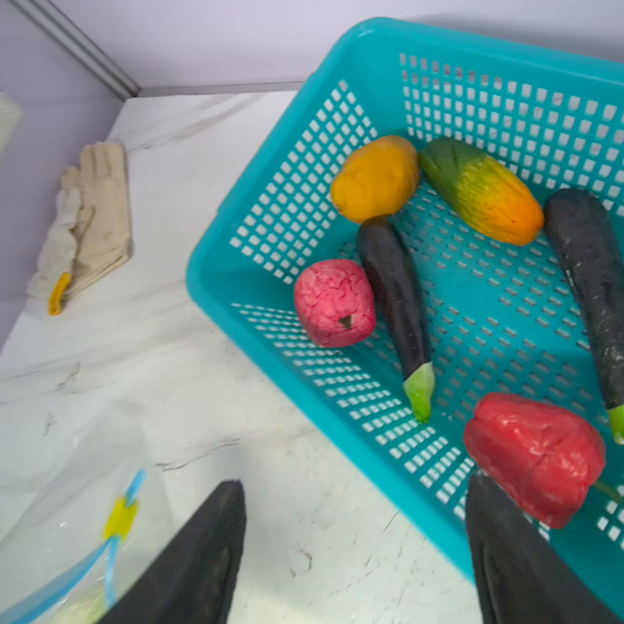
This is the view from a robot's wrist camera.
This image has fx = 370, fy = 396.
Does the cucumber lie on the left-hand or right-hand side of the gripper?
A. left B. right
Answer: B.
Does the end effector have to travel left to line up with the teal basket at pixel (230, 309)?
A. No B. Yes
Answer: B.
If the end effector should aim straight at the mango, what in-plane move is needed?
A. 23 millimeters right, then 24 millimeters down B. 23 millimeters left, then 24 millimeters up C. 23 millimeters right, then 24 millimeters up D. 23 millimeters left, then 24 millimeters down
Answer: C.
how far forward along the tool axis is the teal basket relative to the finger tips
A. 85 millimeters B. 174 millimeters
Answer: B.
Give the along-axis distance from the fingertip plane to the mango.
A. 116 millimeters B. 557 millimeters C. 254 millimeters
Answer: C.
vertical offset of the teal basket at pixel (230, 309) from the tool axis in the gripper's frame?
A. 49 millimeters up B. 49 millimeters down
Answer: B.
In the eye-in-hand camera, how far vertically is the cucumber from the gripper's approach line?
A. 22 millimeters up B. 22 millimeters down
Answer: A.
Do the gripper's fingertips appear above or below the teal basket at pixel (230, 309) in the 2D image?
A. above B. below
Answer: B.
